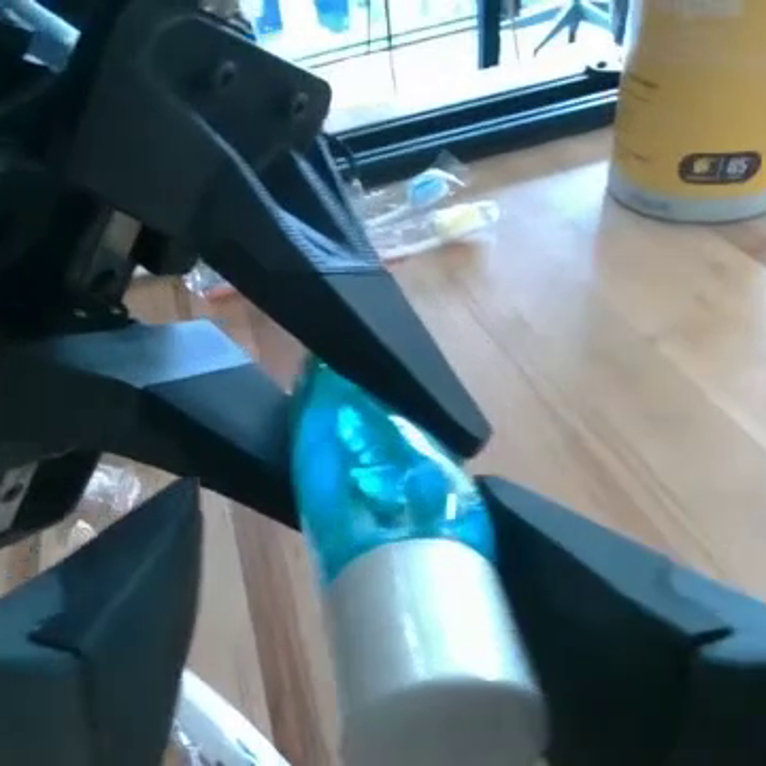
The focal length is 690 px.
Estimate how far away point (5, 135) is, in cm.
12.2
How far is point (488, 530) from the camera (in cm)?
9.0
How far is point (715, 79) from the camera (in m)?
0.368
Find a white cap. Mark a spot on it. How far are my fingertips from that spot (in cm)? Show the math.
Where the fingertips would meet: pixel (349, 499), depth ≈ 10.9 cm
White cap: pixel (428, 620), depth ≈ 7.2 cm
Ahead = object depth - fingertip depth = 7.2 - 10.9 = -3.7 cm
Right of the fingertips ≈ 0.5 cm
Down from the fingertips ≈ 0.6 cm
Total distance = sqrt(ahead^2 + right^2 + down^2) = sqrt((-3.7)^2 + 0.5^2 + 0.6^2) = 3.8 cm
